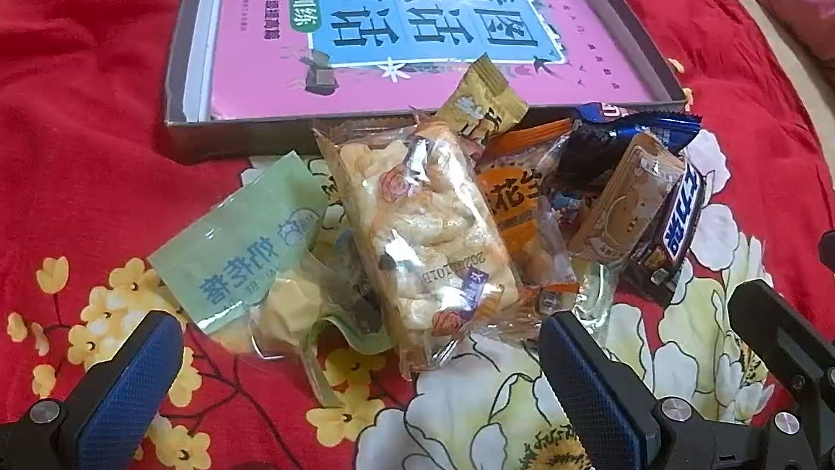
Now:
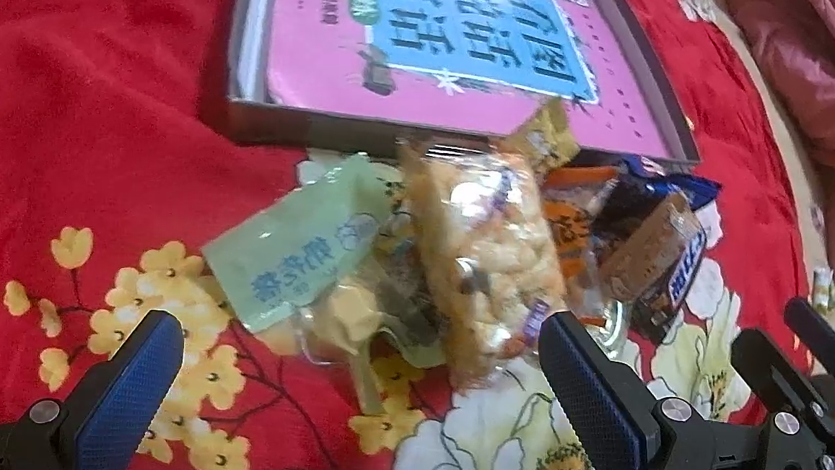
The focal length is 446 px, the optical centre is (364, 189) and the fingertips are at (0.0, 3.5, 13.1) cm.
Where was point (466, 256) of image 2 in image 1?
[381, 232]
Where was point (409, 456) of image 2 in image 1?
[372, 447]
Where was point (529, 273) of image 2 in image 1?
[459, 242]
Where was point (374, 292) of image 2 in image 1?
[317, 284]
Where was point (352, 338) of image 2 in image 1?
[291, 329]
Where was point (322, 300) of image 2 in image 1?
[266, 296]
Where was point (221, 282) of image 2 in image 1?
[172, 289]
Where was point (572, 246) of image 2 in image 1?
[521, 209]
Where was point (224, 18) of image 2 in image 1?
[174, 52]
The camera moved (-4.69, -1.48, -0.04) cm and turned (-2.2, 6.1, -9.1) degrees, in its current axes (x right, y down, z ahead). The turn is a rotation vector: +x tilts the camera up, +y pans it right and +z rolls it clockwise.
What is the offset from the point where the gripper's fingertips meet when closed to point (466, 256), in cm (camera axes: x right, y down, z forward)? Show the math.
Same point in image 1: (381, 232)
Lens distortion: small
Without the rotation = (381, 232) rotated by (2.2, -6.1, 9.1) degrees = (328, 213)
Shift in x = 328 - 466 = -138 px
Pixels from centre = 328 - 364 = -36 px
Depth = (focal length · move right - pixels from centre · move ahead) / shift = (446 · (-4.69) - (-36) · (-0.04)) / (-138) = (-2091.74 - 1.44) / (-138) = -2093.18 / (-138) = 15.2 cm
Right of the camera = (x - centre x) · depth / focal length = (466 - 364) · 15.2 / 446 = 3.5 cm
Down from the camera = (y - centre y) · depth / focal length = (256 - 189) · 15.2 / 446 = 2.3 cm
From the fingertips = (right, down, depth) - fingertips = (3.5, 2.3, 15.2) - (0.0, 3.5, 13.1) = (3.5, -1.2, 2.1) cm
Is that point where the fingertips would close? no
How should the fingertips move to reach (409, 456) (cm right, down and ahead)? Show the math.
Same point in image 1: (372, 447)
Lens distortion: too large to triangulate
Estimated depth ≈ 15.6 cm
Right of the camera ≈ 1.8 cm
Down from the camera ≈ 10.7 cm
From the fingertips = (right, down, depth) - fingertips = (1.8, 10.7, 15.6) - (0.0, 3.5, 13.1) = (1.8, 7.2, 2.5) cm
Is that point where the fingertips would close? no
